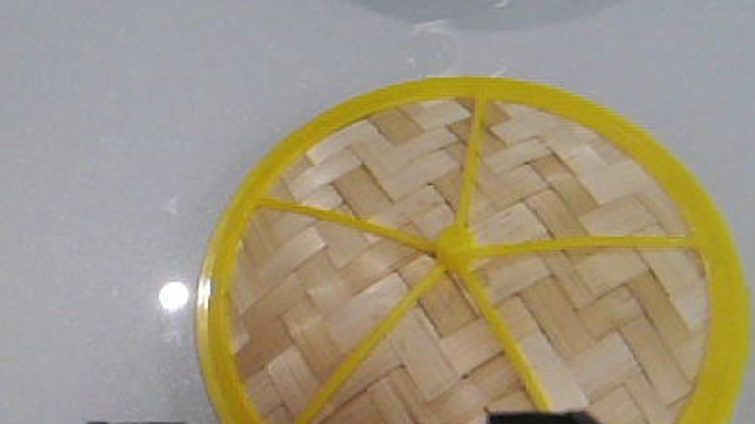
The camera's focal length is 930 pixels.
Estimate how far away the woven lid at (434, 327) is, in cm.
38.1
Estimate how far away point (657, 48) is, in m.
0.460
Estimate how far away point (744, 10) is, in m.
0.465
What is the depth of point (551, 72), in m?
0.462
